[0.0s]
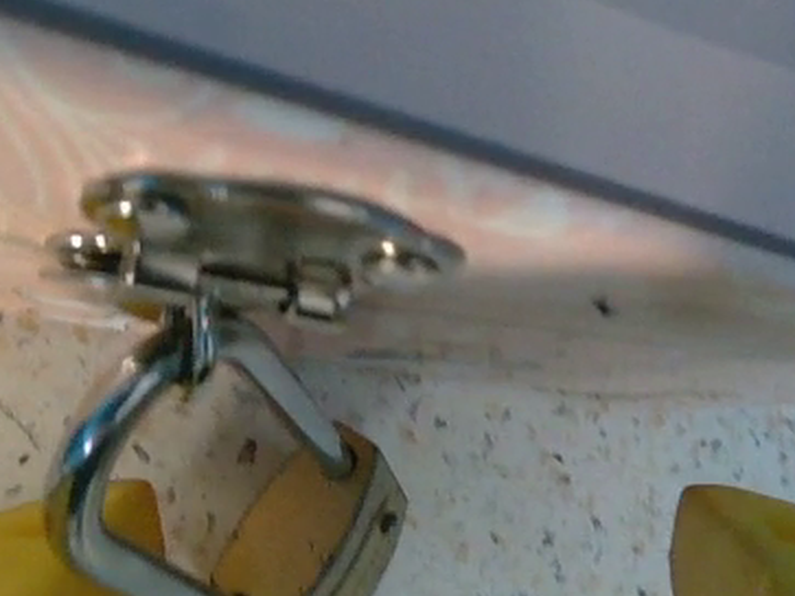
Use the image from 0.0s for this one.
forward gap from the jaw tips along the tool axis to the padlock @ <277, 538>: 6 mm
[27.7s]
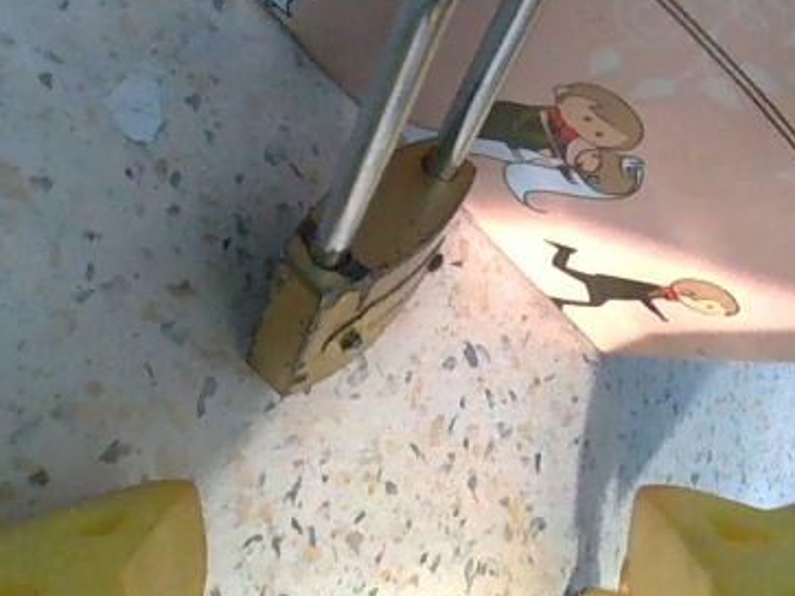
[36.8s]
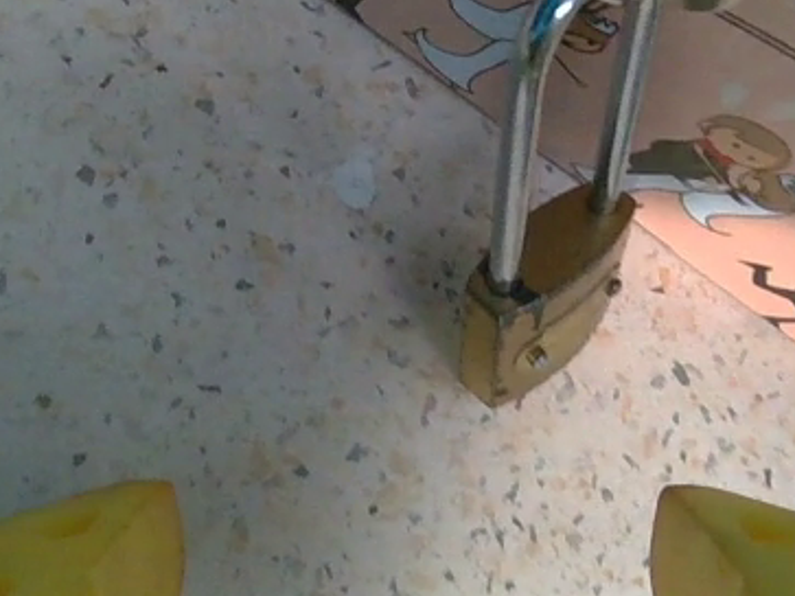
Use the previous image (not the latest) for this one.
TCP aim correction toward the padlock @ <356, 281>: 7 mm to the left, 24 mm up
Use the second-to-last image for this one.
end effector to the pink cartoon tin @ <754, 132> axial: 29 mm
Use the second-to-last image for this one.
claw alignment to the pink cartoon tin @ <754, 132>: 40 mm to the right, 36 mm up
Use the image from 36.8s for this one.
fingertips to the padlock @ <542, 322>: 37 mm
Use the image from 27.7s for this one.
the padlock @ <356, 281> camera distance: 94 mm
